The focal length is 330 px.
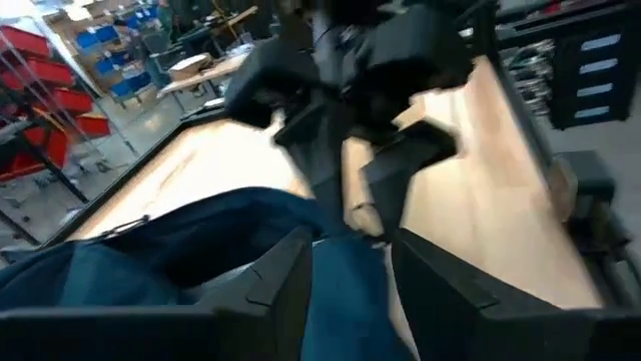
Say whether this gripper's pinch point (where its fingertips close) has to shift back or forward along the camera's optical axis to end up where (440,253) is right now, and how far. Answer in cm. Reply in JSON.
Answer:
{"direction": "back", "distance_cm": 2.6}

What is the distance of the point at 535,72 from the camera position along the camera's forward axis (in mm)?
604

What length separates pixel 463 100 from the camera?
49.2 cm

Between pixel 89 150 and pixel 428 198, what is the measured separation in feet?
16.371

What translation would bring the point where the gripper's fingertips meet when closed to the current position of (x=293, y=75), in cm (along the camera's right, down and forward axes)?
(-2.7, -8.2, 8.0)

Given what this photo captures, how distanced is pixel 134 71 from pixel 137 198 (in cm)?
541.2

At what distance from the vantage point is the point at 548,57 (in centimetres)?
57.9

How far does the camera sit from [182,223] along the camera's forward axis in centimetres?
31.0

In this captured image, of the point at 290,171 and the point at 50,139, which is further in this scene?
the point at 50,139

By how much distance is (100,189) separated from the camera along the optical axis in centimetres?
362.6

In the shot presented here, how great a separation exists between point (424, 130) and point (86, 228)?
0.626 metres

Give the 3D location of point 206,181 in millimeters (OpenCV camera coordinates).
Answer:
(-207, -5, 575)

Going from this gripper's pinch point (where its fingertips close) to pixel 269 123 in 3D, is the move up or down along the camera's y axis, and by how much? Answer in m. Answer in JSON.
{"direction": "up", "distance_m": 0.061}

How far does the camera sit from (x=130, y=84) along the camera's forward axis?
197.92 inches

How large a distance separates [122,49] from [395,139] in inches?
231.72

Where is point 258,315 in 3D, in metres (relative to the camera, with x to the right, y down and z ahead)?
(-0.010, 0.020, 0.049)

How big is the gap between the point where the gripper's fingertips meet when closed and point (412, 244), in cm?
2.4

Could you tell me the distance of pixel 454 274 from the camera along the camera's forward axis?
0.071 meters

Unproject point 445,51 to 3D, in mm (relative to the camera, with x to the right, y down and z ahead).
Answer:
(71, -77, 188)

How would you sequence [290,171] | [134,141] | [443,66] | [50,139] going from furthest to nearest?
[134,141]
[50,139]
[290,171]
[443,66]

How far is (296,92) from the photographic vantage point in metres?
0.203

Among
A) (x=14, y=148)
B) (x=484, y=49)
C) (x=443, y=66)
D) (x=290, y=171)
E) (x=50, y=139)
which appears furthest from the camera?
(x=50, y=139)

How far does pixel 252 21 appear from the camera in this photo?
14.520 feet

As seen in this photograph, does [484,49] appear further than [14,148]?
No

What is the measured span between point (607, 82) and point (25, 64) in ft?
16.797

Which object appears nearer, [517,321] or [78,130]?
[517,321]

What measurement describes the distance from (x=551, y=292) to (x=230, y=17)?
4681 mm
